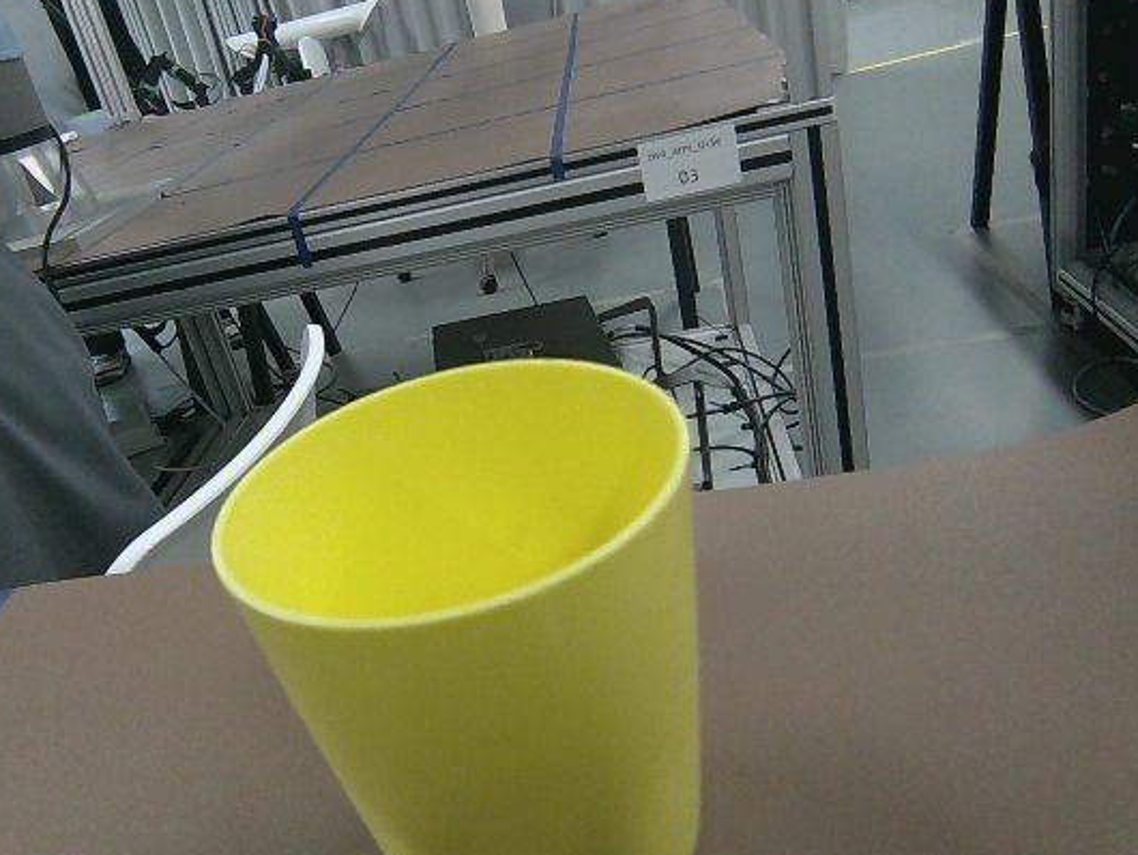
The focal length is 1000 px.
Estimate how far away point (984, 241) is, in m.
2.533
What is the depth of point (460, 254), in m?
0.910
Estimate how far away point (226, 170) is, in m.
1.245
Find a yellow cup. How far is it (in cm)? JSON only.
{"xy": [482, 604], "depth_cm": 13.0}
